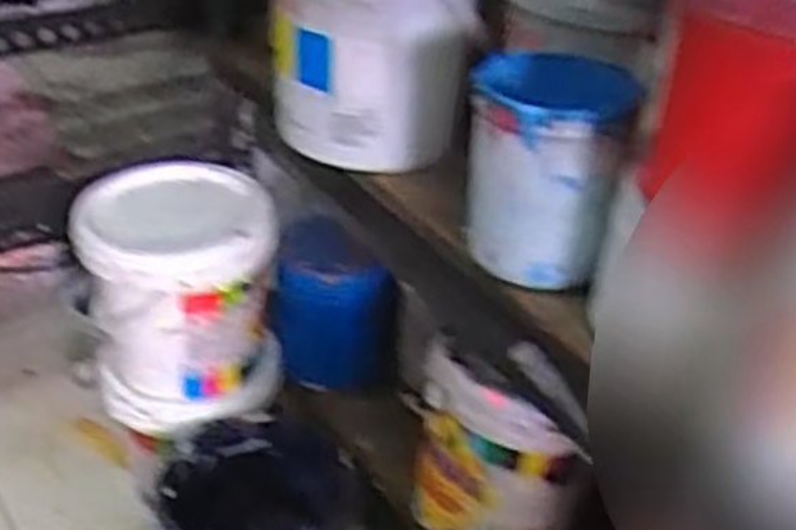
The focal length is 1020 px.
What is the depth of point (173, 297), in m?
0.661
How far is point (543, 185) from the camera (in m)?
0.457
